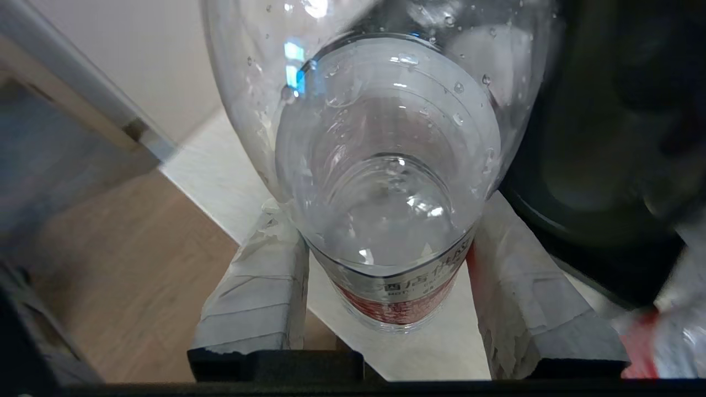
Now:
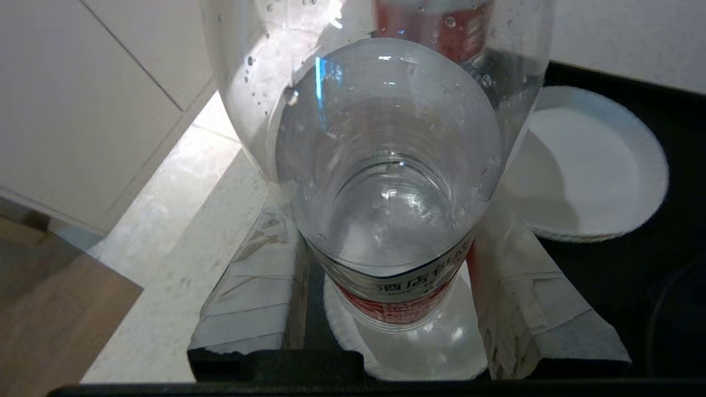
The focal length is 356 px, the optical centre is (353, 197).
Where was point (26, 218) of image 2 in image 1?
[127, 126]
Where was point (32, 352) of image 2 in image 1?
[114, 230]
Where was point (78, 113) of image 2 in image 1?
[182, 46]
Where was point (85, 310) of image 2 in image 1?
[157, 207]
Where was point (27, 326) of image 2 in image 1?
[114, 210]
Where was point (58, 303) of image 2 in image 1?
[138, 198]
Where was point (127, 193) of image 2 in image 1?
[204, 122]
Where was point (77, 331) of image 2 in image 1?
[149, 221]
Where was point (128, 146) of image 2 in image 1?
[213, 83]
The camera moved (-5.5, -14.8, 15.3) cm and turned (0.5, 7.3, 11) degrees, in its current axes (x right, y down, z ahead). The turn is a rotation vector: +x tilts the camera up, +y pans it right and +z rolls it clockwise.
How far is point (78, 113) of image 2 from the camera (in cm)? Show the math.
Match in image 1: (182, 46)
Lens distortion: small
With the camera's turn undone = (182, 46) rotated by (-0.5, -7.3, -11) degrees = (95, 80)
Disparity in y = 80 − 113 = -33 px
Pixels from centre = 80 − 197 = -117 px
Depth = (focal length × move down − pixels from centre × move ahead) / disparity = (356 × (-14.8) − (-117) × 15.3) / (-33) = (-5268.8 − (-1790.1)) / (-33) = -3478.7 / (-33) = 105.4 cm
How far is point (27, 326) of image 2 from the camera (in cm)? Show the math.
Match in image 1: (114, 210)
Lens distortion: small
With the camera's turn undone = (114, 210) rotated by (-0.5, -7.3, -11) degrees = (50, 269)
Disparity in y = 269 − 326 = -57 px
Pixels from centre = 269 − 197 = 72 px
Depth = (focal length × move down − pixels from centre × move ahead) / disparity = (356 × (-14.8) − 72 × 15.3) / (-57) = (-5268.8 − 1101.6) / (-57) = -6370.4 / (-57) = 111.8 cm
